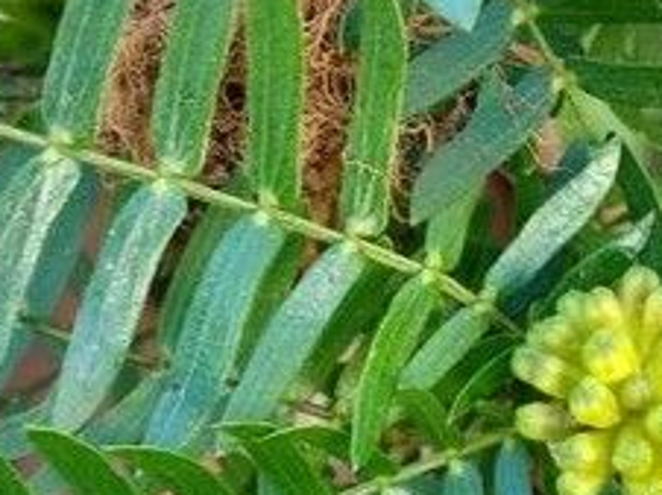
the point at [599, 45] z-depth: 17.7cm
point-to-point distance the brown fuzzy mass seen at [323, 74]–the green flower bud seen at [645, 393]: 3.2cm
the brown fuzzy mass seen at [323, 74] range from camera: 17.8cm
